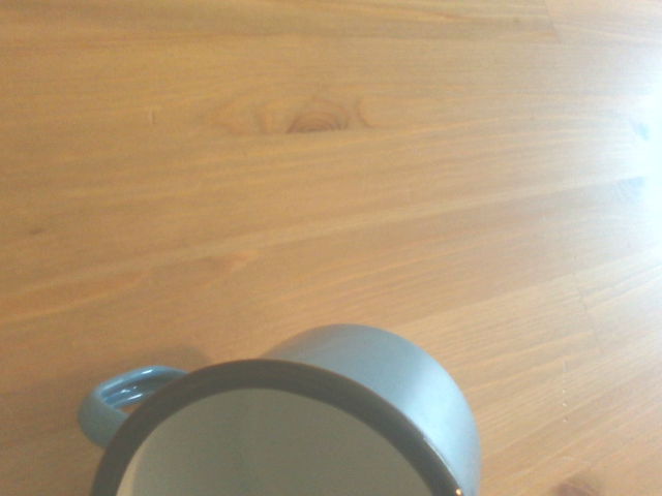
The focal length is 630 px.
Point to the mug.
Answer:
(310,413)

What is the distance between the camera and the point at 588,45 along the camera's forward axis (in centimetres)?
42.7

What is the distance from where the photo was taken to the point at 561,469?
0.298 meters

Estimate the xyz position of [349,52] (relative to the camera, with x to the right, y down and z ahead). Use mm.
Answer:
(9, -95, 304)

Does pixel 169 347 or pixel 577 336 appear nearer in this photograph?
pixel 169 347

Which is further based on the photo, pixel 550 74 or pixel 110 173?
pixel 550 74

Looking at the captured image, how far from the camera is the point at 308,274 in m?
0.258

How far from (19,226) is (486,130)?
239 mm

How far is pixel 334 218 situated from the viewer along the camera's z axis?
0.894ft

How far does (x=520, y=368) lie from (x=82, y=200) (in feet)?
0.691

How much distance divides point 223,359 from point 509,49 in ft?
0.856

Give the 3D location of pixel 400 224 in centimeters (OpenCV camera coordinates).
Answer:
(3.2, -1.1, 29.2)

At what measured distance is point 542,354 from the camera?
1.034 ft

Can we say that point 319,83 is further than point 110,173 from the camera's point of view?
Yes

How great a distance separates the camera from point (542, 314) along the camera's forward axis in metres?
0.324

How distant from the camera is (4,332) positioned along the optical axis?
0.197 meters

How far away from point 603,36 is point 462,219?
8.76 inches

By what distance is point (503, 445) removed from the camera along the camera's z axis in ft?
0.930
